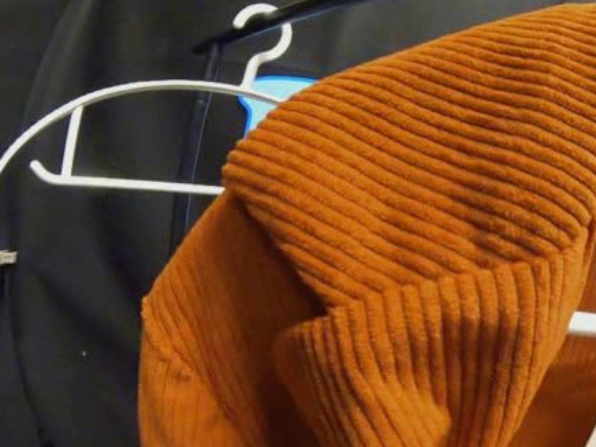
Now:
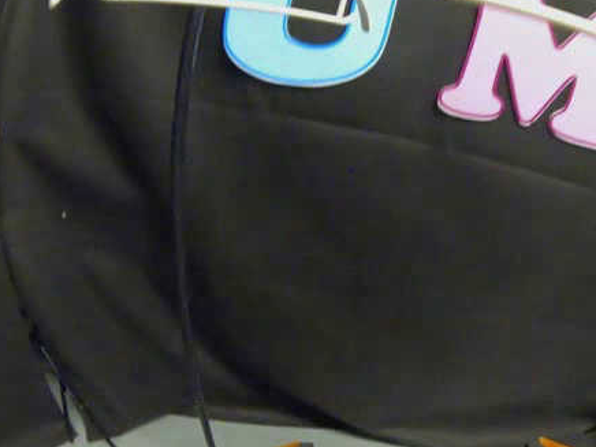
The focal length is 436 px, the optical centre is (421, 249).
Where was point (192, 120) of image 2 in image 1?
hidden
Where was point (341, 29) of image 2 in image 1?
hidden
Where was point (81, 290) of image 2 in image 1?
[97, 420]
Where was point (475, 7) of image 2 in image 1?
hidden
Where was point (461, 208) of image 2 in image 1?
hidden
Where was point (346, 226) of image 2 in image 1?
hidden
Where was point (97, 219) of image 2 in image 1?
[114, 358]
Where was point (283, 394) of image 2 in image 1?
out of view
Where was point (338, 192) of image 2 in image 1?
hidden
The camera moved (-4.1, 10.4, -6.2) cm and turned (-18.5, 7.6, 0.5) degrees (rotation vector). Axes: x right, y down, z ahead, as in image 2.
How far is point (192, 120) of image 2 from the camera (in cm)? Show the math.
Same point in image 1: hidden, so can't triangulate
Depth ≈ 66.0 cm
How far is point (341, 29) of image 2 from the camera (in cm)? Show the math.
Same point in image 1: hidden, so can't triangulate
Depth ≈ 60.0 cm
